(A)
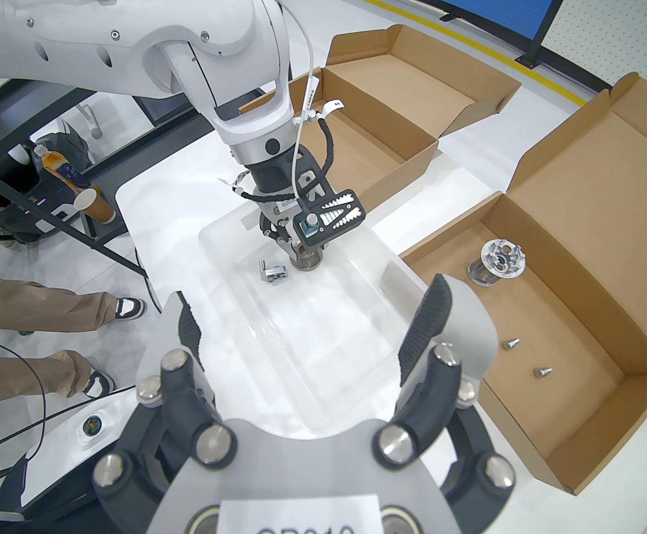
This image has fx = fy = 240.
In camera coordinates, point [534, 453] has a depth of 0.238 m.
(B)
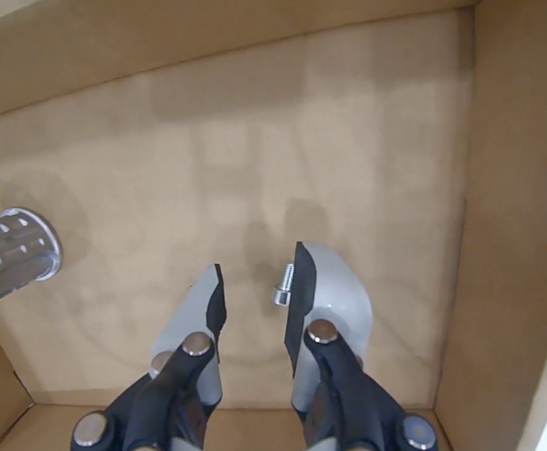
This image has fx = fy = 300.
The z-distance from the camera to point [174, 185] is 0.151 m.
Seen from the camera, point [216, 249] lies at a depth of 0.160 m.
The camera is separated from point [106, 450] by 0.058 m.
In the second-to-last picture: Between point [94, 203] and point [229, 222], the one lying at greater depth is point [94, 203].
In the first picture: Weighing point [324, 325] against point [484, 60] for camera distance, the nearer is point [324, 325].
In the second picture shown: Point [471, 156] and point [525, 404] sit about 0.097 m from each other.
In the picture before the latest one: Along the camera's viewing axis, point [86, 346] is 1.088 m out.
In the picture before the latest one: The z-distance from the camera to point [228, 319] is 0.374 m.
